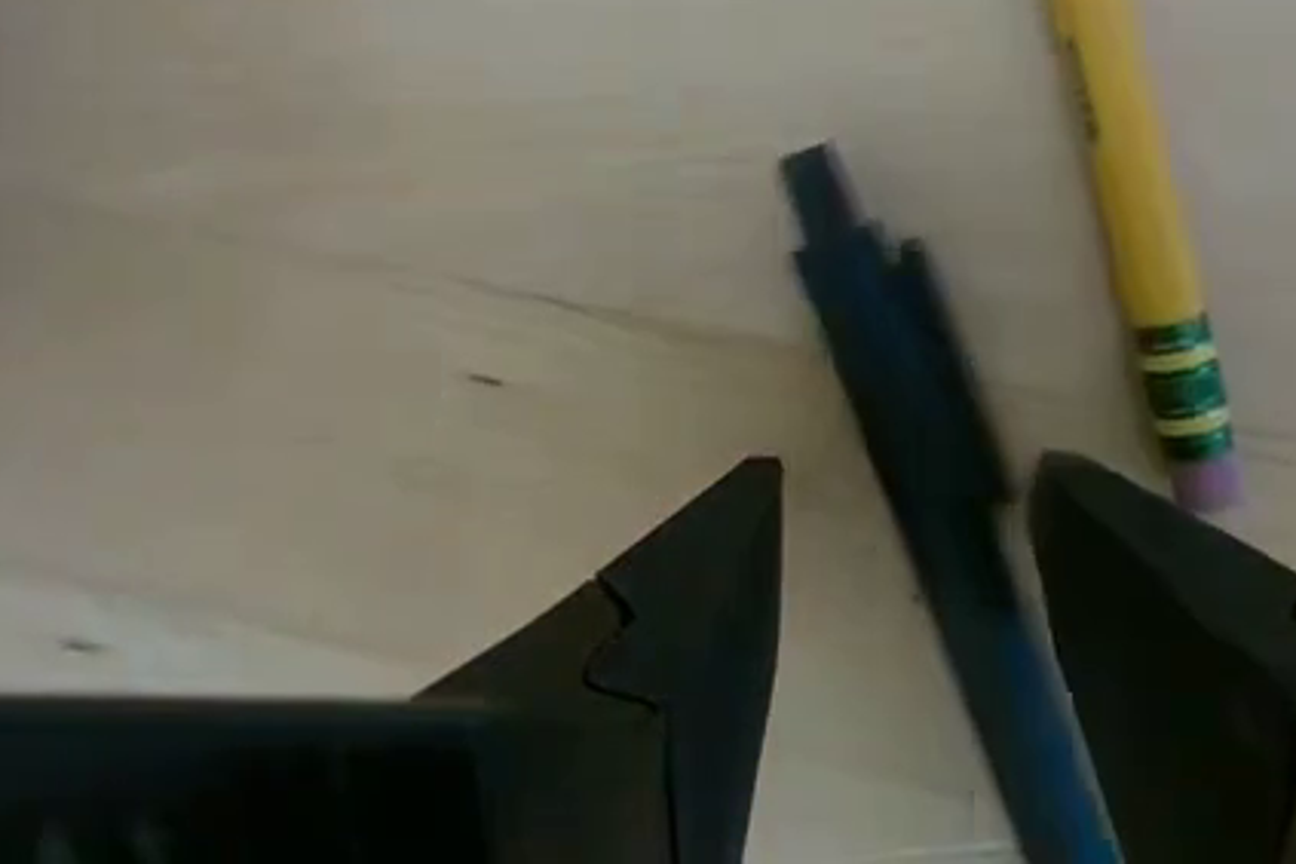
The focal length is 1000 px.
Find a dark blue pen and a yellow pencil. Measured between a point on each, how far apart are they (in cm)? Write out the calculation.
Dark blue pen: pixel (893, 360), depth ≈ 11.1 cm
Yellow pencil: pixel (1101, 99), depth ≈ 10.6 cm
Gap across the image ≈ 3.6 cm
Depth gap = 11.1 - 10.6 = 0.5 cm
Total distance = √(gap across the image² + depth gap²) = √(3.6² + 0.5²) = 3.6 cm
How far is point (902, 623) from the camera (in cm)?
11.8
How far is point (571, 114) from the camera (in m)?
0.114
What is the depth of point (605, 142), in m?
0.114
